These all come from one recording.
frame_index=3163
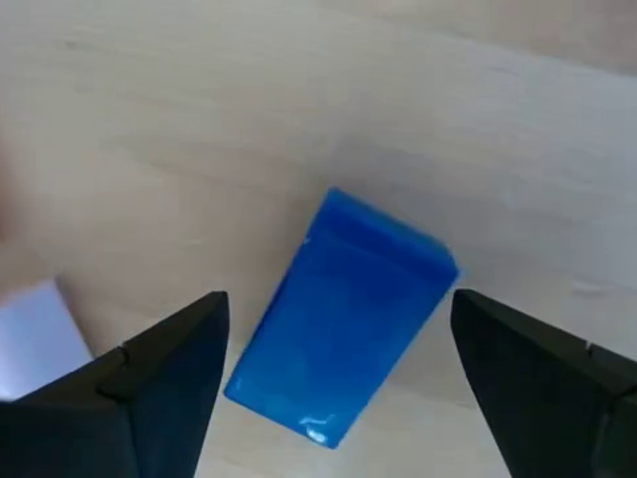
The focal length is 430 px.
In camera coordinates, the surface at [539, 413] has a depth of 7.5 centimeters.
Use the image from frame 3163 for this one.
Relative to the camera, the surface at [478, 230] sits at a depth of 10.9 centimeters.
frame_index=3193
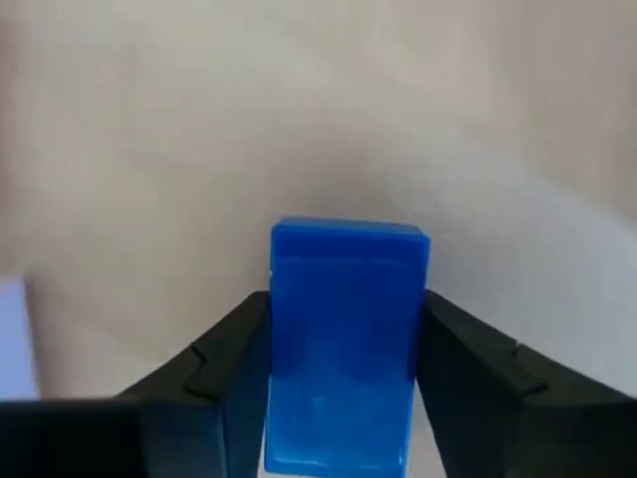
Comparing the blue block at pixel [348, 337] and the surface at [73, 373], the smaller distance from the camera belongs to the blue block at pixel [348, 337].
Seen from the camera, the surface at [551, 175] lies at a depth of 10.5 centimeters.
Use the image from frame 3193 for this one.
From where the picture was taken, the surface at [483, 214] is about 10.7 centimeters away.
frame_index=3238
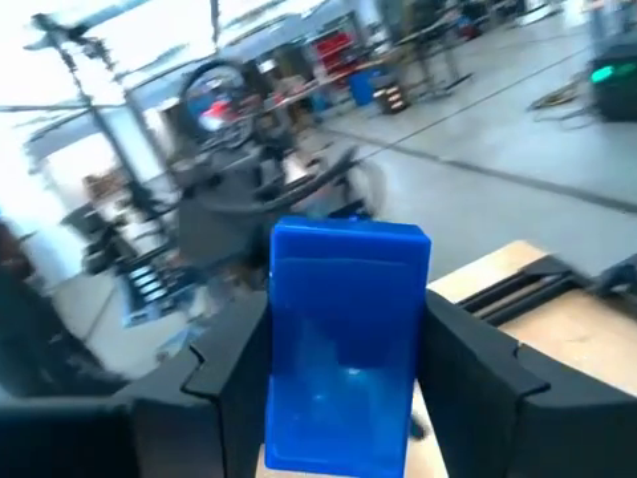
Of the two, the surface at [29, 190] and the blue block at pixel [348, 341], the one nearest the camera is the blue block at pixel [348, 341].
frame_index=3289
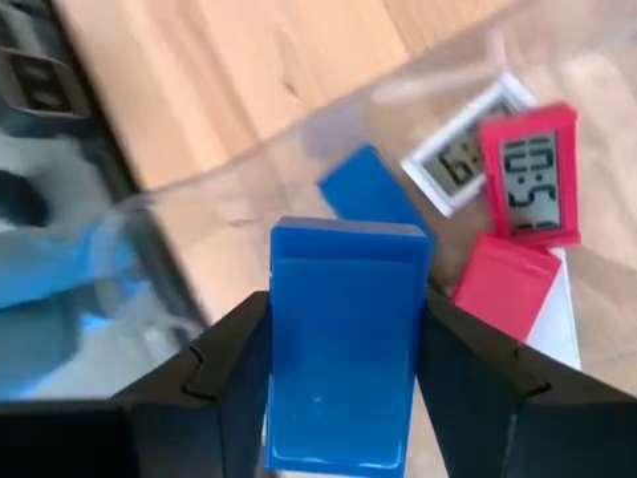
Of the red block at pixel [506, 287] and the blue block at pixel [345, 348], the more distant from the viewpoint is the red block.
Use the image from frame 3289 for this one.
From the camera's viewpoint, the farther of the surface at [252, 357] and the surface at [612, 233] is the surface at [612, 233].
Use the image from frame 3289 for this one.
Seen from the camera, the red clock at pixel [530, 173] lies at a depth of 18.4 centimeters.
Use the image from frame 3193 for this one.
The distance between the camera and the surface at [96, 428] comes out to 3.4 centimeters.
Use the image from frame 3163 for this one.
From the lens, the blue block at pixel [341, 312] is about 10.5 centimeters away.
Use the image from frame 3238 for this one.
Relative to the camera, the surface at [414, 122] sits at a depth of 514.2 centimeters.
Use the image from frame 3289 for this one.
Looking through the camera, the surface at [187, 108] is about 27.0 centimeters away.
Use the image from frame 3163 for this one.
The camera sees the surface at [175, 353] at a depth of 7.2 centimeters.
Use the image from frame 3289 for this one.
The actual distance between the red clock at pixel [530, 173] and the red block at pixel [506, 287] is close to 5.0 centimeters.
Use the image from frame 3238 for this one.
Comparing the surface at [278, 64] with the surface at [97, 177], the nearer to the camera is the surface at [97, 177].
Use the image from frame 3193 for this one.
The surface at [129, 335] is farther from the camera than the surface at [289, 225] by 2.4 centimeters.
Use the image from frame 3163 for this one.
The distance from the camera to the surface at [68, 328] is 12.2 centimeters.
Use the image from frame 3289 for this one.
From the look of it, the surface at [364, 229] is 9.8 centimeters from the camera.
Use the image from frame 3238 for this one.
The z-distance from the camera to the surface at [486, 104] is 486.0 centimeters.
